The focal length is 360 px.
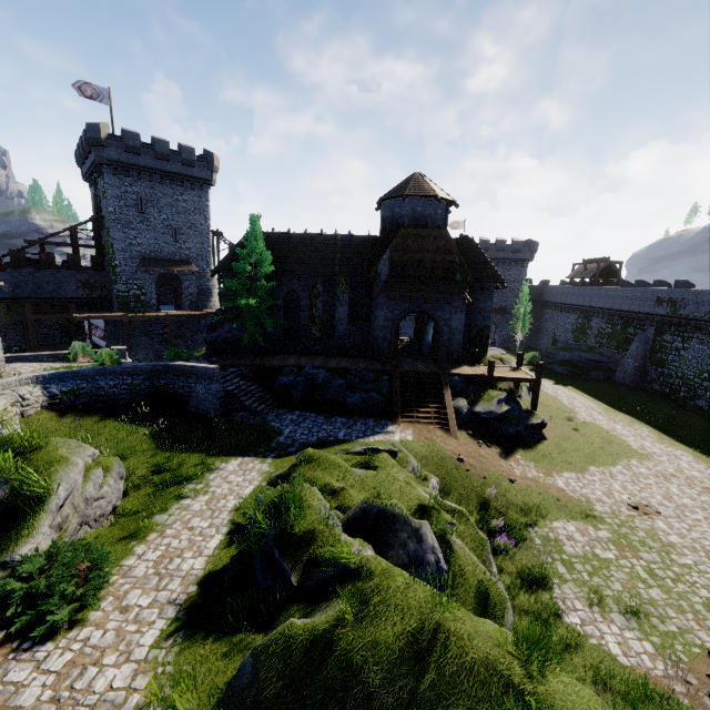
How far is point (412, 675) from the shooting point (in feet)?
17.9

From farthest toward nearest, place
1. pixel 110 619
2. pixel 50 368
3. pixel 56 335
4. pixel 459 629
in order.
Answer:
pixel 56 335 > pixel 50 368 > pixel 110 619 > pixel 459 629

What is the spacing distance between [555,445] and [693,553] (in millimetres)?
8620

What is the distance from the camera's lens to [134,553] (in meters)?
9.22

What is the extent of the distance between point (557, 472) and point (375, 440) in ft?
34.0

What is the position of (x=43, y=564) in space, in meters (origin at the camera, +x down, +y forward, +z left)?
(4.53, 7.69, 6.74)

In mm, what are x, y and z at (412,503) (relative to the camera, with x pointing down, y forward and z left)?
(4892, 11727, -1887)

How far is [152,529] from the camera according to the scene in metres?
10.2

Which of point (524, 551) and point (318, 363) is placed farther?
point (318, 363)

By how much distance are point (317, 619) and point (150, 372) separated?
17667mm

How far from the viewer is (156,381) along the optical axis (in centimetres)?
1989

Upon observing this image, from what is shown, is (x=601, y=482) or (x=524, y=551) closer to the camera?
(x=524, y=551)

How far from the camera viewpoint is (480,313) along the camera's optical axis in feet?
89.6

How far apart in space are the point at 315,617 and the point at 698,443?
29042 millimetres

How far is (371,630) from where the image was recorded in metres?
5.97

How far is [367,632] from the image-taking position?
5941 millimetres

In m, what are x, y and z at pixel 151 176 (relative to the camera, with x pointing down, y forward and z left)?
(-17.99, 35.88, 20.57)

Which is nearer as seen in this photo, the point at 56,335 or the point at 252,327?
the point at 252,327

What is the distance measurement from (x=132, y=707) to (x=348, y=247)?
2621 centimetres

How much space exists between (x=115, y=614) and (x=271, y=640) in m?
3.84

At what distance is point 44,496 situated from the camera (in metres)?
8.65

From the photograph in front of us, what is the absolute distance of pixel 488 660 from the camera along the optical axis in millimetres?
5531

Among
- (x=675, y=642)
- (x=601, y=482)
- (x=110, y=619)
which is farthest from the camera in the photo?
(x=601, y=482)
